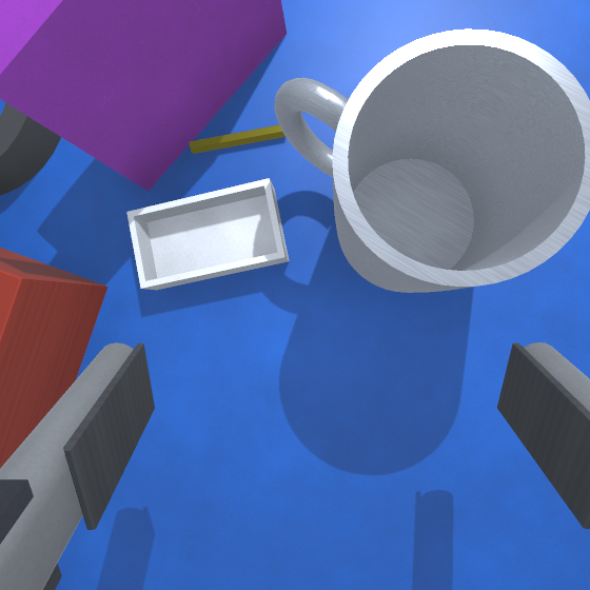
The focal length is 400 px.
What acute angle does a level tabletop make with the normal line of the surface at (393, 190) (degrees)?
90°
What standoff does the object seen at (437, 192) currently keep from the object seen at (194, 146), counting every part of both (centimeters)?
2.4 centimeters
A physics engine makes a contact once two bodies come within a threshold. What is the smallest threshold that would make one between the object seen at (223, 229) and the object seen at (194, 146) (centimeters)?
2.4 centimeters
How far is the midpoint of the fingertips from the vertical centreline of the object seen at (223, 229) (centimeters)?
8.1 centimeters
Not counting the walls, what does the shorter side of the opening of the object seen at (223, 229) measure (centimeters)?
3.2 centimeters
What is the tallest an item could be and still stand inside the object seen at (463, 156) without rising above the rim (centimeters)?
8.1 centimeters
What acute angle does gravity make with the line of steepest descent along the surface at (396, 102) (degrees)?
0°
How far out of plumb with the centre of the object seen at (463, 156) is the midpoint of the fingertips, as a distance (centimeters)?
7.3 centimeters
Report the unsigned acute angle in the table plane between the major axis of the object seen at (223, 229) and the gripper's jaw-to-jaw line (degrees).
11°
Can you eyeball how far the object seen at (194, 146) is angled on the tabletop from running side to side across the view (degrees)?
8°
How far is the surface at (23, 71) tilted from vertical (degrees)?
0°
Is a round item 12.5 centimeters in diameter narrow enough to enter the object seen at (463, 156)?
no
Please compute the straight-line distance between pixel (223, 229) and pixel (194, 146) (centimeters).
4.4 centimeters
